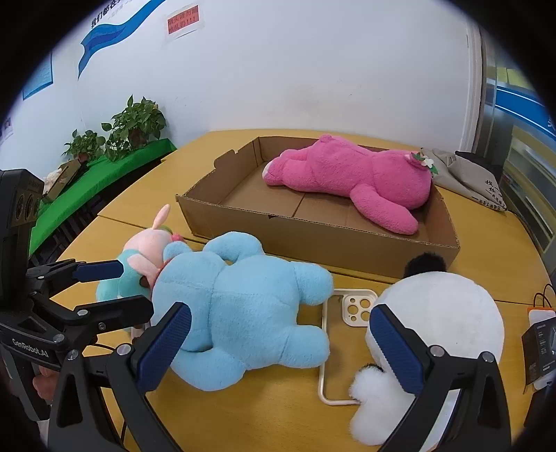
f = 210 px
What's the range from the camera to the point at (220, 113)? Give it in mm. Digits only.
999
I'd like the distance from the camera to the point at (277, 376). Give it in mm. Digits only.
209
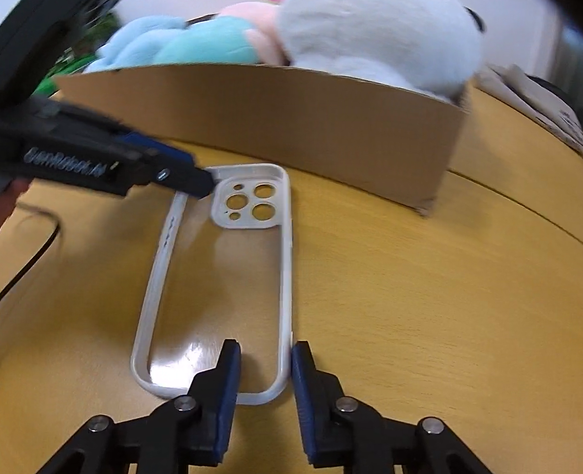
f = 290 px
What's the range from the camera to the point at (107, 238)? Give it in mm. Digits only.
170
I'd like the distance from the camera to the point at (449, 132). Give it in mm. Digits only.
129
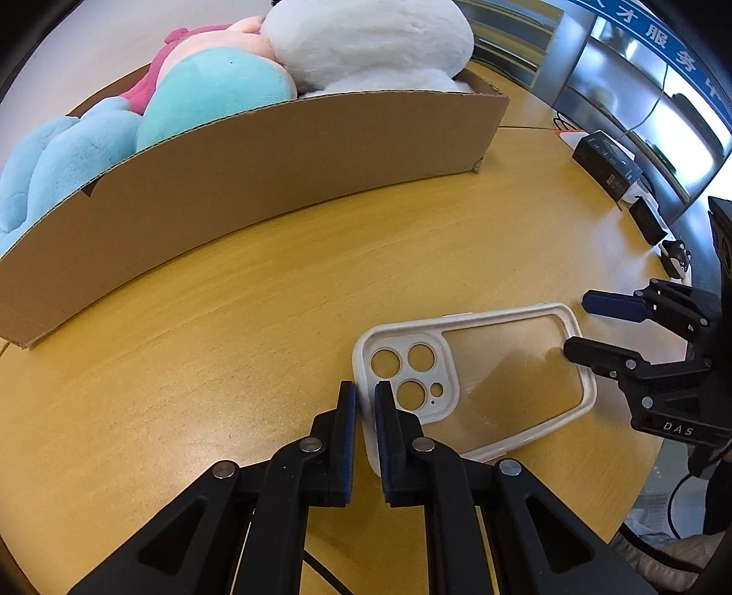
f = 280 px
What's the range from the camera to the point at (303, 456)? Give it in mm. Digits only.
70
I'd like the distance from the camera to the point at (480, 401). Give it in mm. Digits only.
135
